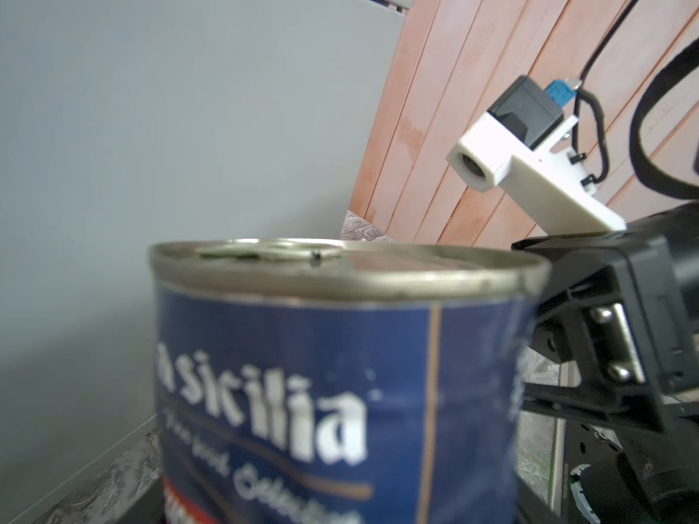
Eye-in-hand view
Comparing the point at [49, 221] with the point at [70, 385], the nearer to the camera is the point at [49, 221].
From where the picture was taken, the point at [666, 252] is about 0.11 m away.
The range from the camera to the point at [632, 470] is 0.29 m.
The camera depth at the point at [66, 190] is 0.12 m.
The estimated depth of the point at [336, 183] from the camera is 0.31 m.
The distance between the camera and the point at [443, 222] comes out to 0.66 m.
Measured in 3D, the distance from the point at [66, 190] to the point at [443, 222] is 0.63 m.
